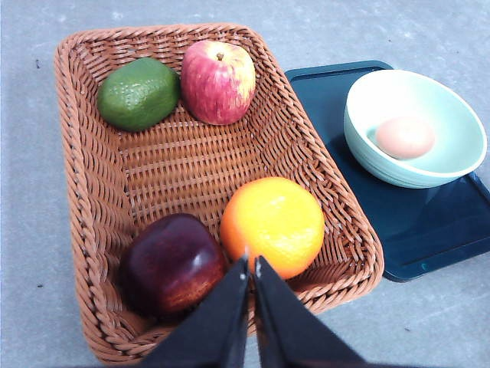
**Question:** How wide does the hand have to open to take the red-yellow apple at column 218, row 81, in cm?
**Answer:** Somewhere near 6.9 centimetres.

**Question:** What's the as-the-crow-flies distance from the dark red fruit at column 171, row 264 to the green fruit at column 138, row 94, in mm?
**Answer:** 160 millimetres

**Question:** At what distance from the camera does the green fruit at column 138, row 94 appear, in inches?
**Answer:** 11.8 inches, roughly.

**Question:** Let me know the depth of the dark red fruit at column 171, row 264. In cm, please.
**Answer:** 21.3 centimetres or so.

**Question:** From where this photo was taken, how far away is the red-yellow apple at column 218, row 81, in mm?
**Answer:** Looks like 304 millimetres.

